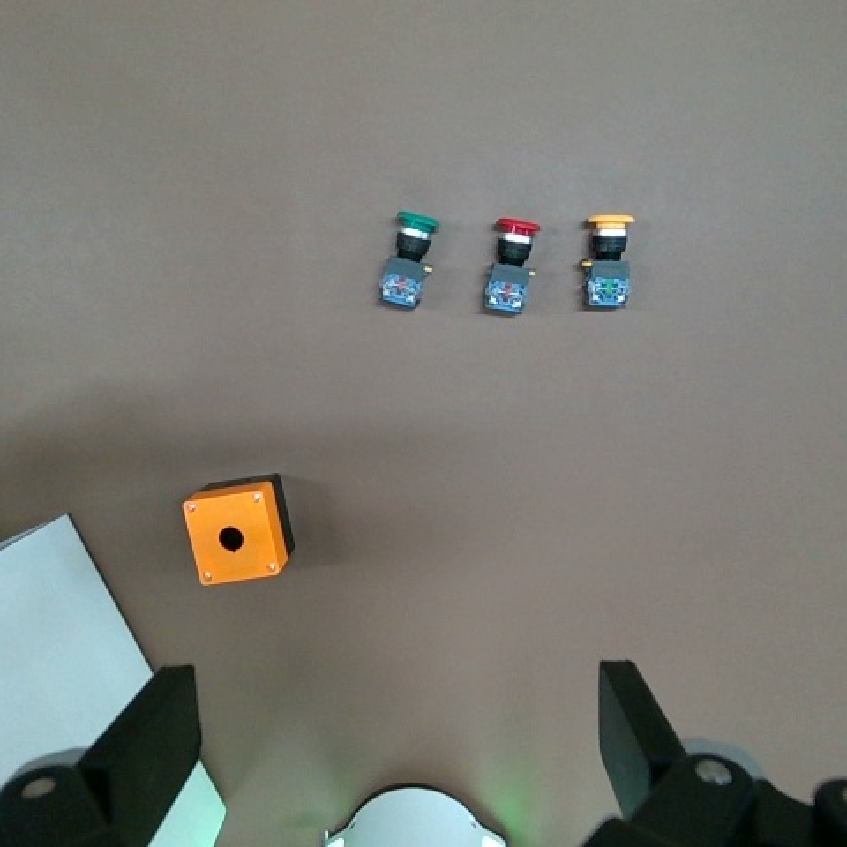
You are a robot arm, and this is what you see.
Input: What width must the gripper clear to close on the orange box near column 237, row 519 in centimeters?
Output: 8.5 cm
